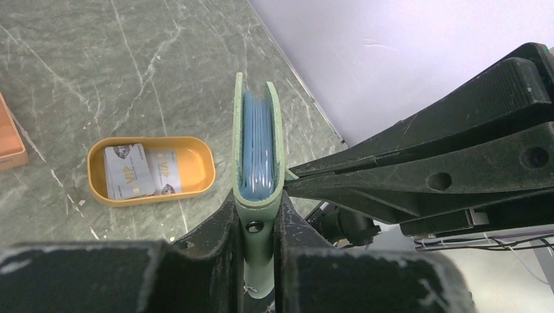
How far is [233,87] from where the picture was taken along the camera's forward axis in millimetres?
653

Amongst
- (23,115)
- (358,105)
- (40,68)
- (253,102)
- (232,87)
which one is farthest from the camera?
(358,105)

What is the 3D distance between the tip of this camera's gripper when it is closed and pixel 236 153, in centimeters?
5.1

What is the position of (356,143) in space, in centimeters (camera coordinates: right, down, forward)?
(23.9, -4.5, 84.0)

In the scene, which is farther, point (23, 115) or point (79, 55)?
point (79, 55)

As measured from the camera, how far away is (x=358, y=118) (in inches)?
31.51

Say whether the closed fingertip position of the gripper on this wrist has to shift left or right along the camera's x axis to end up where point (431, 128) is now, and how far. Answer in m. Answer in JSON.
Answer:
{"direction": "right", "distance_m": 0.077}

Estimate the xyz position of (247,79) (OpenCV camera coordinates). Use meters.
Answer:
(-0.069, -0.193, 0.687)

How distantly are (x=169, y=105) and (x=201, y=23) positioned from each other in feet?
0.82

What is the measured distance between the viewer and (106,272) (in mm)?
32

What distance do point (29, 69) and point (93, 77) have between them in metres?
0.08

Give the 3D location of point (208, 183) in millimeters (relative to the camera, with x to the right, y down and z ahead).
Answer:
(-123, 46, 511)

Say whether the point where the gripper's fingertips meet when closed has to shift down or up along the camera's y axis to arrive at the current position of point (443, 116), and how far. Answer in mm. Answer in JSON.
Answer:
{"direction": "up", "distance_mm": 36}

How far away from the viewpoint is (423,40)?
2.024 ft

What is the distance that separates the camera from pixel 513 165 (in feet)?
0.34

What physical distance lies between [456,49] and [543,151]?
23.83 inches

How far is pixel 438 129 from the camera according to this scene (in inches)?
4.93

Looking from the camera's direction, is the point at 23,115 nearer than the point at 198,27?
Yes

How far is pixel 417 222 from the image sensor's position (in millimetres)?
167

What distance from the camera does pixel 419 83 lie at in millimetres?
658

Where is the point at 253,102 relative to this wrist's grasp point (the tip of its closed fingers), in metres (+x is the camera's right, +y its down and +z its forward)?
(-0.004, -0.042, -0.027)

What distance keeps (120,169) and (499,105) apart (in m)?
0.46

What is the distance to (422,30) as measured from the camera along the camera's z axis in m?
0.61

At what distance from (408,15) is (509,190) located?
634 mm

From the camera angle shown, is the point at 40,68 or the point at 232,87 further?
the point at 232,87

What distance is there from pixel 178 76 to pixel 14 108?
267 mm

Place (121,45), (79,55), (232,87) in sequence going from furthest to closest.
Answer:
(232,87), (121,45), (79,55)
